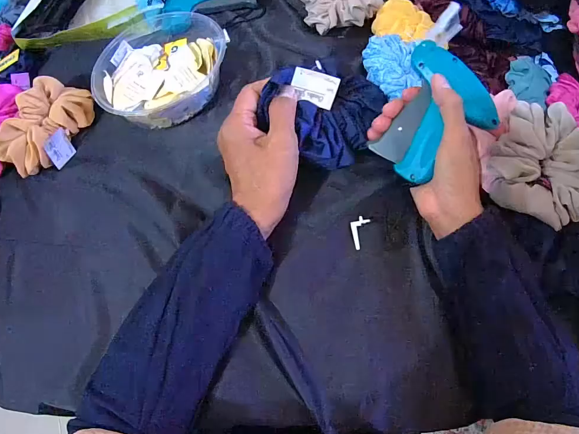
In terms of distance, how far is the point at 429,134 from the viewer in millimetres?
304

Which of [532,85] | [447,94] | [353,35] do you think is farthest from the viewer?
[353,35]

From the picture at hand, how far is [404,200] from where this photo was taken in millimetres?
346

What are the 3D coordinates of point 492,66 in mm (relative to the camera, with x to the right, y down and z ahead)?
(251, -202, 381)

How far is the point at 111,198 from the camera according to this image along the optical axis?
0.342 m

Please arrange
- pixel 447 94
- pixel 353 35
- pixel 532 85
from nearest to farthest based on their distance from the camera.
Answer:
pixel 447 94 < pixel 532 85 < pixel 353 35

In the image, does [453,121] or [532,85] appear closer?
[453,121]

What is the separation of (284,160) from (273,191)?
0.087 ft

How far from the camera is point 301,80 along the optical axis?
1.008ft

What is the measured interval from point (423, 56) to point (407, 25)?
12.7 centimetres

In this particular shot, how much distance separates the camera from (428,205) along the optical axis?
308 mm

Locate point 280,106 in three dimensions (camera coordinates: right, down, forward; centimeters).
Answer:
(-0.8, -9.4, 29.6)

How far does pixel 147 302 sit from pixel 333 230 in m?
0.178

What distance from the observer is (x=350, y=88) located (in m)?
0.350

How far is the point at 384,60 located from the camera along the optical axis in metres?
0.365

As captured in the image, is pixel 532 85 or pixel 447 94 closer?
pixel 447 94

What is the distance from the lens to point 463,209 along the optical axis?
0.282m

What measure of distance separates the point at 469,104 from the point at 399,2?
0.663 ft

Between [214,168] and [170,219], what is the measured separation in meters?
0.065

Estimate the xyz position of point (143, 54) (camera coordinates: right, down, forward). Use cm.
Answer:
(-16.4, -19.0, 36.1)

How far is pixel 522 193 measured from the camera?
0.286 meters

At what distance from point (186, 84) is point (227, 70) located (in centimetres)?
6.8
